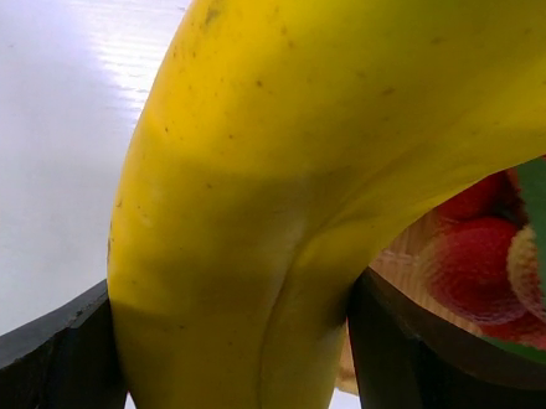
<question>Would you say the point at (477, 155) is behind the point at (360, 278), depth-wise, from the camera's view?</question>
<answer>no</answer>
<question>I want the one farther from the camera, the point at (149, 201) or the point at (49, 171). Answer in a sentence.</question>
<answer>Given the point at (149, 201) and the point at (49, 171), the farther one from the lens is the point at (49, 171).</answer>
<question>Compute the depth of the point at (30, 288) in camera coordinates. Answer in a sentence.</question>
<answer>Looking through the camera, the point at (30, 288) is about 27cm away.</answer>
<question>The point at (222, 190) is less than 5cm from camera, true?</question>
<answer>no</answer>
